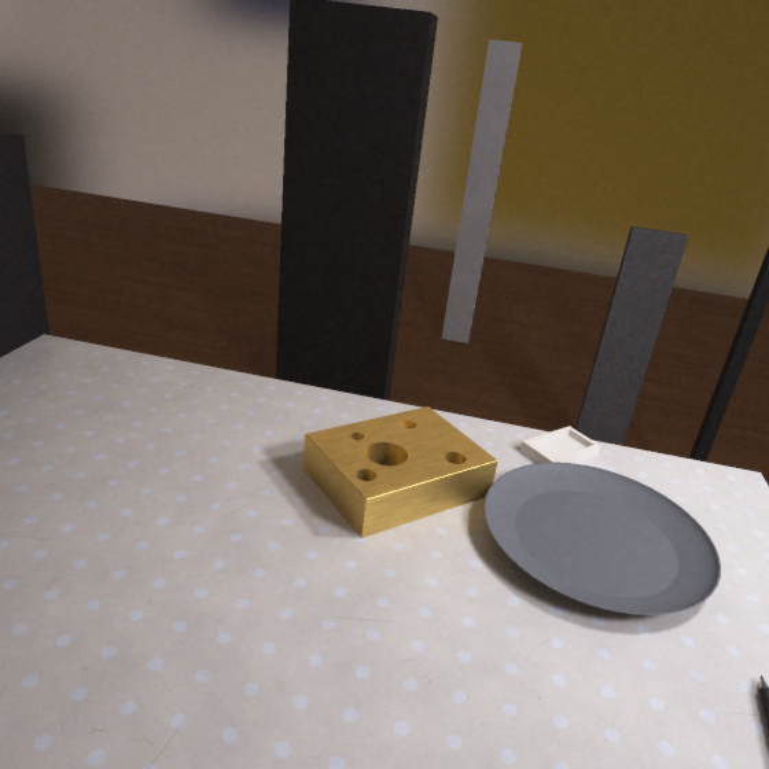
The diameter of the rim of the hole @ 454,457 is 1 inch.
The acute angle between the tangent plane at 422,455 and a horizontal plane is 0 deg.
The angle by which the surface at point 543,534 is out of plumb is 90 deg.
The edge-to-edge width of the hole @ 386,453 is 2 inches.
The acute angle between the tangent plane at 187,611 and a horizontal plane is 0 deg.
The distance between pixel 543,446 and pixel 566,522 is 6 inches.
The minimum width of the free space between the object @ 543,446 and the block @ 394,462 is 4 inches.
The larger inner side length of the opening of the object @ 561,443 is 3 inches.
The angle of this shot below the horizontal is 27 deg.
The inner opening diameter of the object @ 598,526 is 9 inches.
